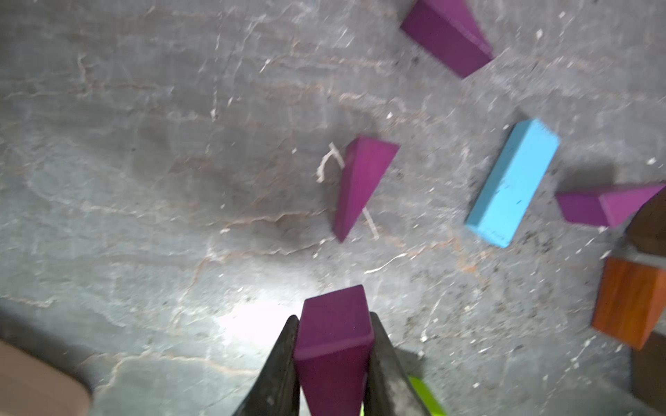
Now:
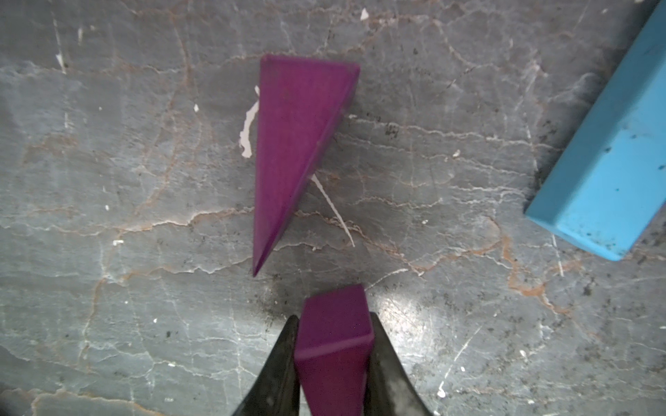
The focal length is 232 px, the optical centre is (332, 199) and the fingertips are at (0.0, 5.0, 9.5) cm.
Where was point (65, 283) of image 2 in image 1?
[175, 260]
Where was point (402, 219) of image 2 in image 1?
[403, 224]
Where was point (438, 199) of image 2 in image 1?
[422, 214]
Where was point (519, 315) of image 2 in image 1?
[464, 283]
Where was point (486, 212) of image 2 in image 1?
[446, 222]
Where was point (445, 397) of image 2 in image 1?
[425, 341]
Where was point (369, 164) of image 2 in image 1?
[388, 191]
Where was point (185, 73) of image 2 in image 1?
[290, 131]
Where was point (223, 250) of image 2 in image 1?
[297, 238]
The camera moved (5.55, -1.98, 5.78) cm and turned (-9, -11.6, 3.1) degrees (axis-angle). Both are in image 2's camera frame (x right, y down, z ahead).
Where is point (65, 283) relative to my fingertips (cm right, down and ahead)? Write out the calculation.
Same point in image 1: (175, 260)
Lens distortion: small
Without the rotation = (175, 260) rotated by (9, 11.6, -3.1) degrees = (241, 224)
Shift in x = 241 - 65 = 176 px
Pixels from centre = 241 - 332 = -91 px
Depth = (focal length * move right - pixels from centre * move ahead) / shift = (232 * 5.55 - (-91) * 5.78) / 176 = (1287.6 - (-525.98)) / 176 = 1813.58 / 176 = 10.3 cm
Right of the camera ≈ -11.9 cm
Down from the camera ≈ 3.5 cm
From the fingertips = (right, down, depth) - fingertips = (-11.9, 3.5, 10.3) - (0.0, 5.0, 9.5) = (-11.9, -1.5, 0.8) cm
Between the fingers? no
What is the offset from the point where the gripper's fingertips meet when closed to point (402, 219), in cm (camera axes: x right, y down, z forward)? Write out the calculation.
Same point in image 1: (403, 224)
Lens distortion: small
Without the rotation = (403, 224) rotated by (9, 11.6, -3.1) degrees = (459, 182)
Shift in x = 459 - 402 = 57 px
Pixels from centre = 459 - 332 = 127 px
Depth = (focal length * move right - pixels from centre * move ahead) / shift = (232 * 5.55 - 127 * 5.78) / 57 = (1287.6 - 734.06) / 57 = 553.54 / 57 = 9.7 cm
Right of the camera = (x - centre x) * depth / focal length = (402 - 332) * 9.7 / 232 = 2.9 cm
Down from the camera = (y - centre y) * depth / focal length = (219 - 199) * 9.7 / 232 = 0.8 cm
From the fingertips = (right, down, depth) - fingertips = (2.9, 0.8, 9.7) - (0.0, 5.0, 9.5) = (2.9, -4.2, 0.2) cm
Between the fingers? no
